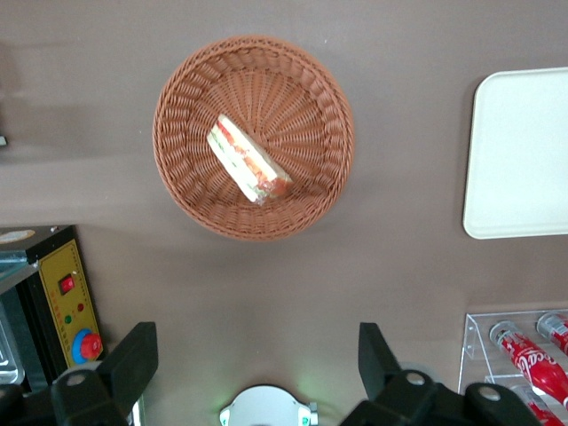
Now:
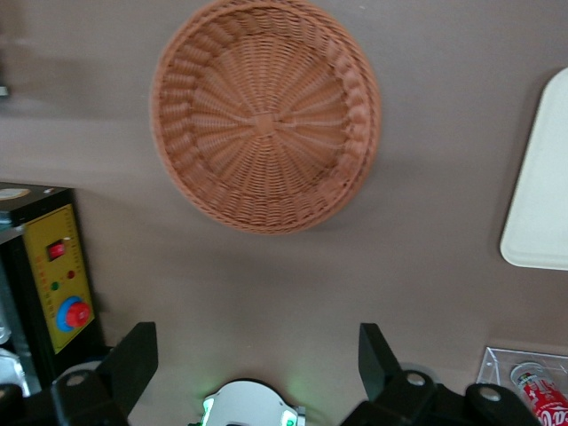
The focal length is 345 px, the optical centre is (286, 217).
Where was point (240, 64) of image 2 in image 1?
[227, 95]
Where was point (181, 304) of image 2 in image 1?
[189, 322]
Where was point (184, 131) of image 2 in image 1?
[183, 158]
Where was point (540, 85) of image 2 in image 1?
[471, 92]
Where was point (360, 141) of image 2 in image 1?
[339, 149]
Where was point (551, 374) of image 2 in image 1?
[521, 327]
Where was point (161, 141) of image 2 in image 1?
[164, 168]
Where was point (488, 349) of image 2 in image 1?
[468, 316]
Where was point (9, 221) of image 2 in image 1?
[26, 259]
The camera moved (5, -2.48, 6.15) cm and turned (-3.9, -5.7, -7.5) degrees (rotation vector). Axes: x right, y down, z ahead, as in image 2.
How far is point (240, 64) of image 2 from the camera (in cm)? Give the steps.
In image 1: (227, 95)
Lens distortion: small
With the camera's turn undone = (227, 95) rotated by (3.9, 5.7, 7.5) degrees = (279, 65)
Shift in x = 279 - 240 = 39 px
Pixels from centre = 279 - 286 = -7 px
Depth = (focal length * move right - pixels from centre * move ahead) / shift = (345 * 5 - (-7) * 6.15) / 39 = (1725 - (-43.05)) / 39 = 1768.05 / 39 = 45.3 cm
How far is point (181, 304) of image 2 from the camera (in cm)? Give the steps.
In image 1: (189, 322)
Lens distortion: small
With the camera's turn undone = (189, 322) rotated by (3.9, 5.7, 7.5) degrees = (216, 284)
Shift in x = 216 - 181 = 35 px
Pixels from centre = 216 - 286 = -70 px
Depth = (focal length * move right - pixels from centre * move ahead) / shift = (345 * 5 - (-70) * 6.15) / 35 = (1725 - (-430.5)) / 35 = 2155.5 / 35 = 61.6 cm
